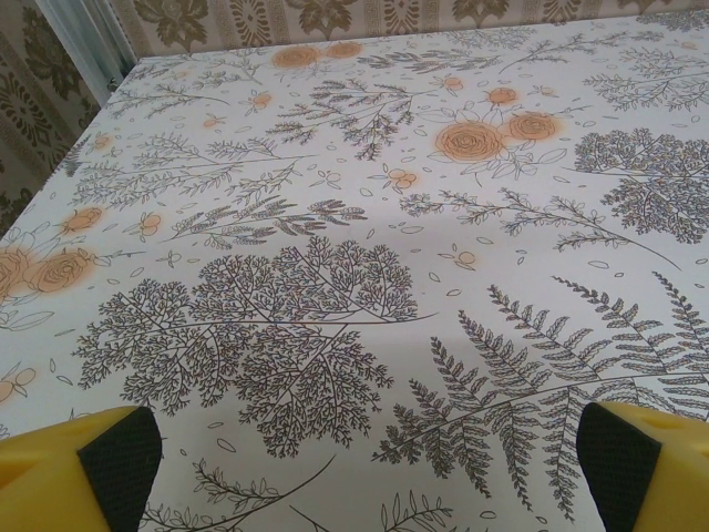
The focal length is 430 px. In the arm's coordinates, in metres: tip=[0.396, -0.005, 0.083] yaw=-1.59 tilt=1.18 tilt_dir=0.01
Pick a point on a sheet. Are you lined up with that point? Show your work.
Sheet: pixel (368, 263)
Where the gripper would land if it went straight down: (384, 503)
Error right in the picture: about -0.003 m
Error up in the picture: about 0.106 m
Picture right, in the arm's axes = (cos(yaw), sin(yaw)) = (cos(-1.59), sin(-1.59)) = (-0.019, -1.000)
Picture up, in the arm's axes = (-sin(yaw), cos(yaw)) = (1.000, -0.019)
Move = error right * picture right + error up * picture up = -0.003 * (-0.019, -1.000) + 0.106 * (1.000, -0.019) = (0.106, 0.001) m
New position = tip + move = (0.396, -0.005) + (0.106, 0.001) = (0.502, -0.004) m
Distance to move = sqrt(0.106^2 + 0.001^2) = 0.106 m
Lined up (within 0.02 m)? 0.106 >= 0.02, so no
